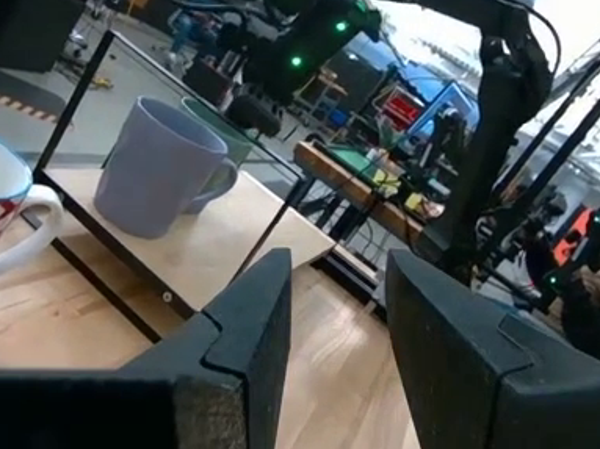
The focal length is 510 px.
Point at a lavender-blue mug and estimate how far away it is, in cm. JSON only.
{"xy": [168, 154], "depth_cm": 40.2}
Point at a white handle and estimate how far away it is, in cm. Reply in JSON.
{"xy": [16, 257], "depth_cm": 30.8}
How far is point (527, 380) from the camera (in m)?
0.056
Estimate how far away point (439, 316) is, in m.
0.076
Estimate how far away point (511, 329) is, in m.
0.070
